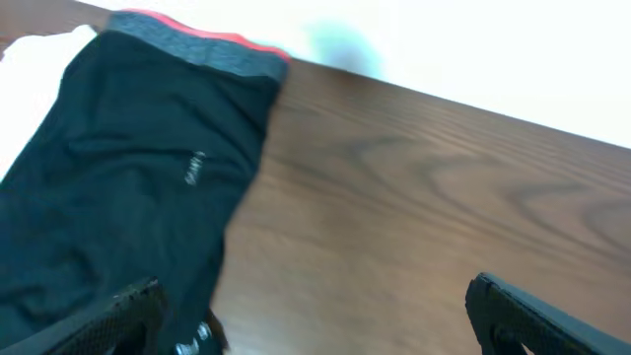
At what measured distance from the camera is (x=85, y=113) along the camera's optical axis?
30.8 cm

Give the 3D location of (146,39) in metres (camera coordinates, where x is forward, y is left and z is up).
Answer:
(0.340, 0.185, 0.148)

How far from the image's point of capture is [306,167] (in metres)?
0.355

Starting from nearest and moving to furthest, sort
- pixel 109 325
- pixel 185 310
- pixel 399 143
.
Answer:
pixel 109 325 < pixel 185 310 < pixel 399 143

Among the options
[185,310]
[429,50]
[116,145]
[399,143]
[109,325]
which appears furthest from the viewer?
[399,143]

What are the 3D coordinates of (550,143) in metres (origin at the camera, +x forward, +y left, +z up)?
(0.393, -0.288, 0.043)

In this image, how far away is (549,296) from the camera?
0.341m

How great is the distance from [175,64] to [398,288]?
12.99 inches

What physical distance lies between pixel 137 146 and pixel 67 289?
139mm

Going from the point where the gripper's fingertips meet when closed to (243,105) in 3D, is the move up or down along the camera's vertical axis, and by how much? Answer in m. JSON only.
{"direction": "up", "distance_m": 0.112}

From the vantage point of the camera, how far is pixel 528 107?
0.378 metres

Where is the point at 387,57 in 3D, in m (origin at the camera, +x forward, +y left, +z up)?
(0.356, -0.077, 0.134)

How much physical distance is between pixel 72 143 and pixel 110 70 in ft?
0.270

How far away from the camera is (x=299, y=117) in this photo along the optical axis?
1.216 feet

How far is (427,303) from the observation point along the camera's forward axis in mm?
327

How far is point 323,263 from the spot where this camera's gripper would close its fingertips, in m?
0.239

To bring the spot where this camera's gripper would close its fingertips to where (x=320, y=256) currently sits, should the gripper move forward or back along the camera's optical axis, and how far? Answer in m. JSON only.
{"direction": "forward", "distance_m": 0.235}

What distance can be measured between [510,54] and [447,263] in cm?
22.0

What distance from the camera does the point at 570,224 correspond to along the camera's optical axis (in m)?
0.366

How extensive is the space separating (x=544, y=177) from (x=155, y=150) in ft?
1.438

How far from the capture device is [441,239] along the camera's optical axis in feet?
1.139

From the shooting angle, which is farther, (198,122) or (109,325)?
(198,122)

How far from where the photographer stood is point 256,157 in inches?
13.57

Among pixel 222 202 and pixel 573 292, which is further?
pixel 573 292

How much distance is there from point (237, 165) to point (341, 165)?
0.114 meters

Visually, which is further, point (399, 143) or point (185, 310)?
point (399, 143)

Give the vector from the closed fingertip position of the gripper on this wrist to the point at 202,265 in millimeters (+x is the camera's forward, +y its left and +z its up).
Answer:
(202, 107, -48)
